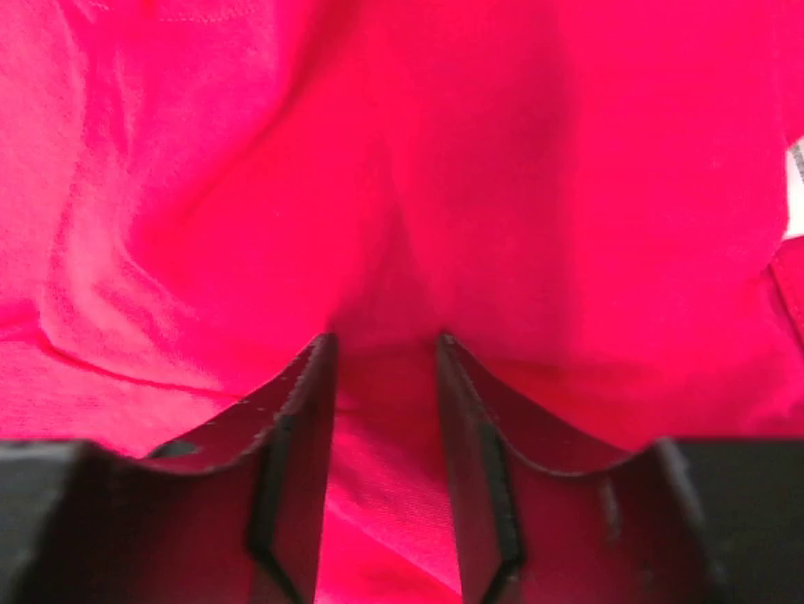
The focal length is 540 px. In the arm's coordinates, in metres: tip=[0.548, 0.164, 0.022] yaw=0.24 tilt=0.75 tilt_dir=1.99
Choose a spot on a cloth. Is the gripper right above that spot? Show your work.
Cloth: pixel (223, 151)
Spot straight below the gripper: (384, 346)
Error right in the picture ~ -0.040 m
Error up in the picture ~ 0.053 m
Picture right, in the arm's axes = (cos(yaw), sin(yaw)) = (cos(0.24), sin(0.24)) = (0.971, 0.238)
Picture up, in the arm's axes = (-sin(yaw), cos(yaw)) = (-0.238, 0.971)
Move = error right * picture right + error up * picture up = -0.040 * (0.971, 0.238) + 0.053 * (-0.238, 0.971) = (-0.051, 0.042) m
New position = tip + move = (0.548, 0.164) + (-0.051, 0.042) = (0.497, 0.206) m
Length of the move = sqrt((-0.051)**2 + 0.042**2) = 0.066 m
Lined up (within 0.02 m)? 0.066 >= 0.02, so no
